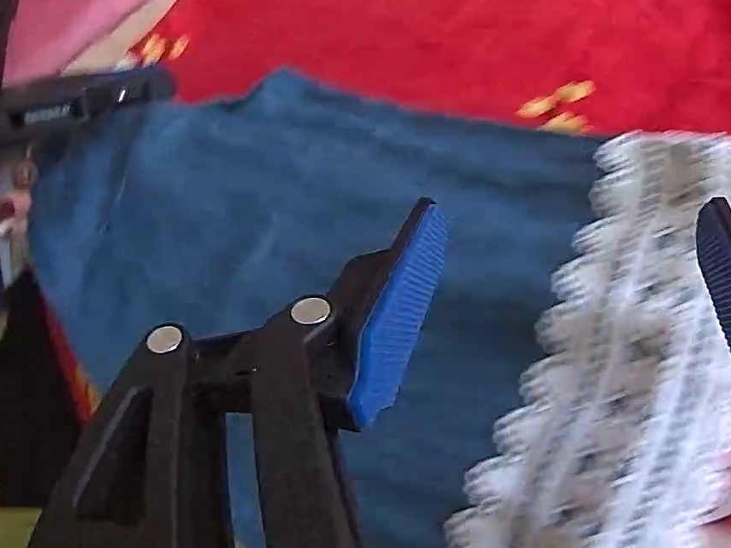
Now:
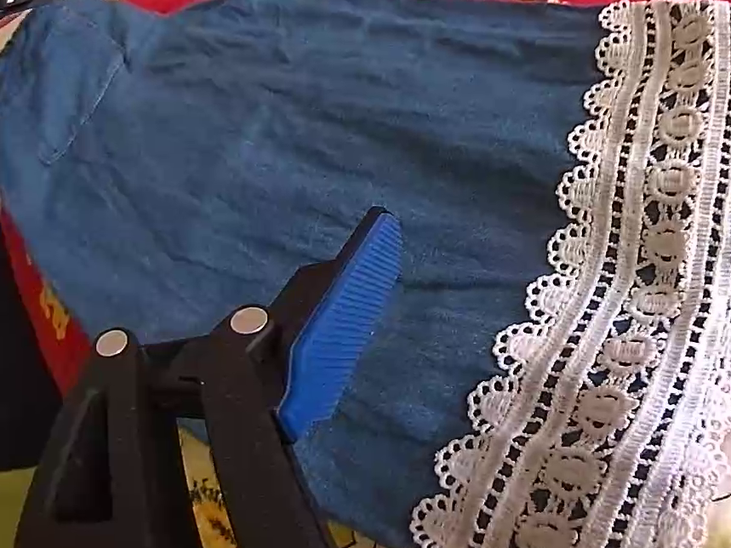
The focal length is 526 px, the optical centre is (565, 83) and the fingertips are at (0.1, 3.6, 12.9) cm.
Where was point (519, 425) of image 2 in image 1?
out of view
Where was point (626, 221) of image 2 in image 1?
[604, 358]
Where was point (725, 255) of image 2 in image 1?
[706, 398]
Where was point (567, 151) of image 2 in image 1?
[551, 289]
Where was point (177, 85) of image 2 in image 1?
[196, 191]
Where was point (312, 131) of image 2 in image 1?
[318, 250]
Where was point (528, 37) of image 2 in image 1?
[526, 169]
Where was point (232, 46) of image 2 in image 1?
[248, 154]
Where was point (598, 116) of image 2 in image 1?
[585, 256]
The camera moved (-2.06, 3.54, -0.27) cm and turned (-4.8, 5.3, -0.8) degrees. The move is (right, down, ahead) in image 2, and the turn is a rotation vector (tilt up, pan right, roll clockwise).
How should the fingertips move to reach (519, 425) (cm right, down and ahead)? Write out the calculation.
Match in image 1: out of view, so can't triangulate
Depth ≈ 11.7 cm
Right of the camera ≈ -1.2 cm
Down from the camera ≈ 9.0 cm
Offset = (right, down, depth) - fingertips = (-1.2, 9.0, 11.7) - (0.1, 3.6, 12.9) = (-1.3, 5.4, -1.2) cm
Is that point where the fingertips would close? no
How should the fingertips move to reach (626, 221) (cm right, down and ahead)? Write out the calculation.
Match in image 1: (604, 358)
Lens distortion: too large to triangulate
Depth ≈ 15.2 cm
Right of the camera = (x - centre x) · depth / focal length = (626 - 565) · 15.2 / 526 = 1.8 cm
Down from the camera = (y - centre y) · depth / focal length = (221 - 83) · 15.2 / 526 = 4.0 cm
Offset = (right, down, depth) - fingertips = (1.8, 4.0, 15.2) - (0.1, 3.6, 12.9) = (1.7, 0.4, 2.3) cm
Is that point where the fingertips would close? no
